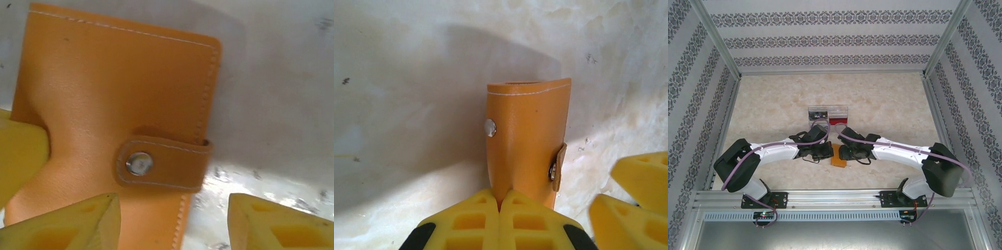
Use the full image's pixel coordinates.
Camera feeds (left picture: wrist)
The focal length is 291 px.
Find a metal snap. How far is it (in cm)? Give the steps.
Pixel: (138, 164)
Opposite edges: (130, 172), (148, 154)
Apparent size = √((148 - 130)² + (172 - 154)²) = 25 px
Physical size ≈ 1.0 cm
Distance = focal length × physical size / apparent size = 291 × 1.0 / 25 = 11.6 cm
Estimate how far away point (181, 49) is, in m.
0.111
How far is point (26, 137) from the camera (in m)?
0.102
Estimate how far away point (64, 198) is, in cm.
11.9
